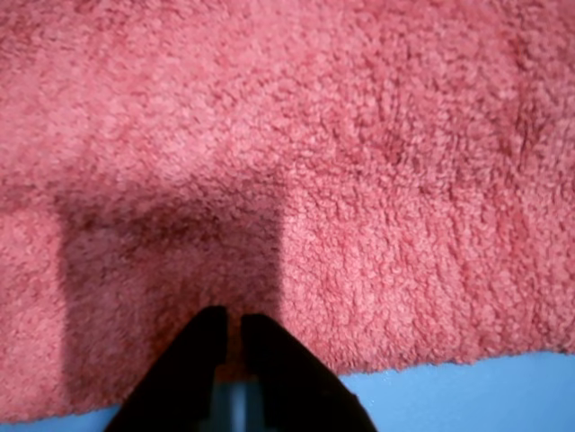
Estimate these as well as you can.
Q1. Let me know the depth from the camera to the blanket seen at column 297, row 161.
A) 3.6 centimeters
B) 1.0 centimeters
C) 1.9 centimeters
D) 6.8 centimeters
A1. D

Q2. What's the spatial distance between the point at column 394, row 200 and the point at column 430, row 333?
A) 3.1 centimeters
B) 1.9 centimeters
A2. A

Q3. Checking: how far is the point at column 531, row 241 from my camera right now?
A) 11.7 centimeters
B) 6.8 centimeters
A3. B

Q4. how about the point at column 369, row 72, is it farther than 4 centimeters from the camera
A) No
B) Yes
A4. B

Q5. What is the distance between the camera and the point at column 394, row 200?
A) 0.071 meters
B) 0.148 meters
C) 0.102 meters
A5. A

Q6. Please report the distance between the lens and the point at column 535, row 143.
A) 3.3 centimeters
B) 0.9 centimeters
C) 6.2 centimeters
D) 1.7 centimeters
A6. C

